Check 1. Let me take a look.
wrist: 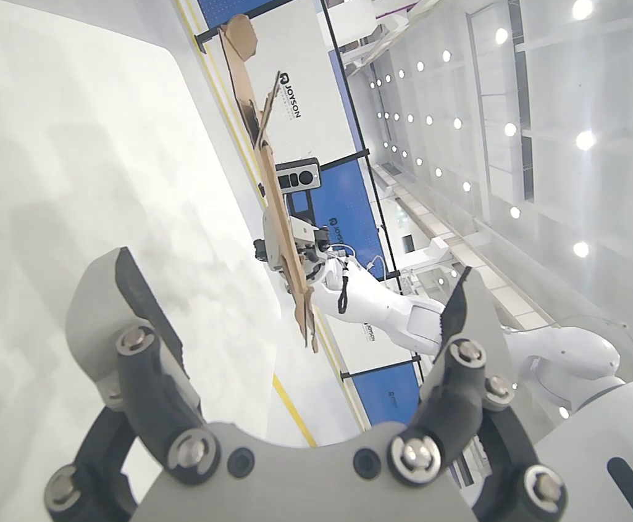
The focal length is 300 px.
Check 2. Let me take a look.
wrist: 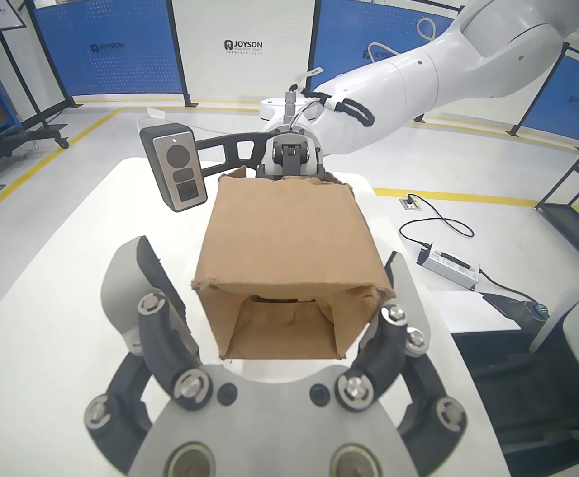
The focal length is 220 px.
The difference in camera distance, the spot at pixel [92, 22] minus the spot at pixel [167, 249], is 1.57 m.
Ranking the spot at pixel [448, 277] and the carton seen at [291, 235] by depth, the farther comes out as the spot at pixel [448, 277].
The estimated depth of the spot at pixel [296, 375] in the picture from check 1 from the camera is 2.53 m.
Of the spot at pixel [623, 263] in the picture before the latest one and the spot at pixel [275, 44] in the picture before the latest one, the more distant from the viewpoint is the spot at pixel [623, 263] in the picture before the latest one.
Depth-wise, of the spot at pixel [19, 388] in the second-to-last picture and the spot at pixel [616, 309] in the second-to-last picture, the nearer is the spot at pixel [19, 388] in the second-to-last picture.
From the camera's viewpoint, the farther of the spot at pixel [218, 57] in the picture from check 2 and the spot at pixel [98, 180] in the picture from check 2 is the spot at pixel [218, 57] in the picture from check 2.
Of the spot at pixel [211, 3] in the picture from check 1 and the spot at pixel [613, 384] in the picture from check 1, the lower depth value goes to the spot at pixel [613, 384] in the picture from check 1.
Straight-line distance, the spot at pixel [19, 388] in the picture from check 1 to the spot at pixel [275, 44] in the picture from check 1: 3.03 m.
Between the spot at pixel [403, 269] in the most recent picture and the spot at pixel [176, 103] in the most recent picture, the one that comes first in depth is the spot at pixel [403, 269] in the most recent picture.
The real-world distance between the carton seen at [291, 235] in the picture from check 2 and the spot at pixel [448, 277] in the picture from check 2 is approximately 1.30 m.
